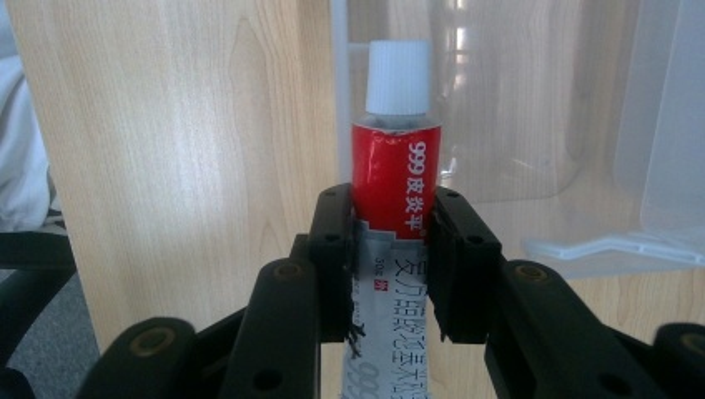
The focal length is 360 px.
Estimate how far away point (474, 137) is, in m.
0.246
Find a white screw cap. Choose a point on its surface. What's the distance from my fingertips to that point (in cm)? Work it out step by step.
Where the fingertips would meet: pixel (380, 220), depth: about 11.2 cm
White screw cap: pixel (398, 77), depth: about 8.3 cm
Ahead = object depth - fingertip depth = 8.3 - 11.2 = -2.9 cm
Right of the fingertips: about 0.2 cm
Down from the fingertips: about -3.5 cm
Total distance = sqrt(ahead^2 + right^2 + down^2) = sqrt((-2.9)^2 + 0.2^2 + (-3.5)^2) = 4.5 cm
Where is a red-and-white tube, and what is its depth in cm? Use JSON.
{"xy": [391, 192], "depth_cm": 8.5}
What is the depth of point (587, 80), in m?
0.245
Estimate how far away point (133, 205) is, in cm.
23.2
